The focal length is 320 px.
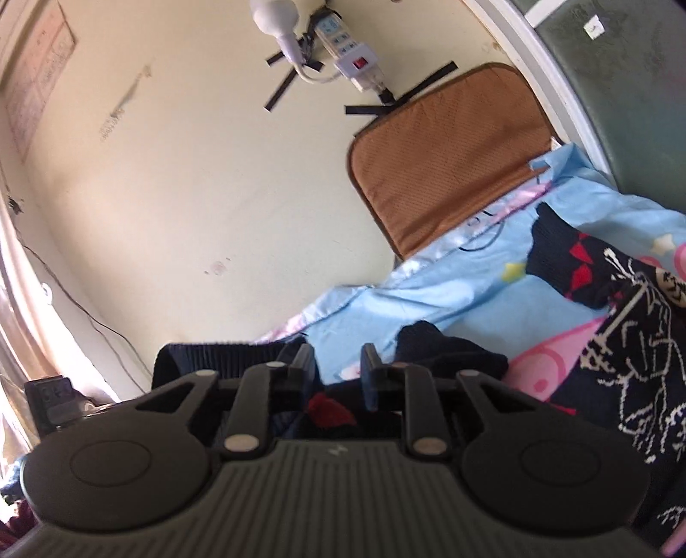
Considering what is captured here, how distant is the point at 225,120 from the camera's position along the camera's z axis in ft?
1.894

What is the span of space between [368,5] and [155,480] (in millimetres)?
729

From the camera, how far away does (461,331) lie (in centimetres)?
27.8

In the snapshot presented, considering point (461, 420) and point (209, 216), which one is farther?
point (209, 216)

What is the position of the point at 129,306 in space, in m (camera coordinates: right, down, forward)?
(-0.594, 0.081, 0.772)

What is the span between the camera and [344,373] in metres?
0.364

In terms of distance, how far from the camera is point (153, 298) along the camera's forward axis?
2.449 feet

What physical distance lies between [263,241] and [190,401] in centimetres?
60.5

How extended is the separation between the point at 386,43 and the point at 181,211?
566 millimetres

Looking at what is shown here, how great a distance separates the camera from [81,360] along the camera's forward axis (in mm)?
781

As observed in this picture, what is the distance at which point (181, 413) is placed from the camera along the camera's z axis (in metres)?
0.063

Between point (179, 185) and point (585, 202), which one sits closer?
point (585, 202)

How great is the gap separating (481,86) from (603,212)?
37.9 centimetres

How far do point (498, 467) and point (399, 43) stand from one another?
66.7cm

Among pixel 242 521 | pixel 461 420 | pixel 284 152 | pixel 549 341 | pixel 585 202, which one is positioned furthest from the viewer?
pixel 284 152

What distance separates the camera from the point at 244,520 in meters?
0.036

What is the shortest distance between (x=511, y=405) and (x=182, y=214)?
2.398ft

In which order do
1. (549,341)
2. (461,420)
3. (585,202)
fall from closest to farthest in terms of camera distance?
(461,420) < (549,341) < (585,202)

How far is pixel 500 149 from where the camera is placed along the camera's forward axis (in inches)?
19.81

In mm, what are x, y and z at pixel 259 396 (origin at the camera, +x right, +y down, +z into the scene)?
(-19, 30, 74)

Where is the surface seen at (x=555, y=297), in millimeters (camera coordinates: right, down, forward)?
(181, 16, 219)

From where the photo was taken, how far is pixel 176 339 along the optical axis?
777 millimetres
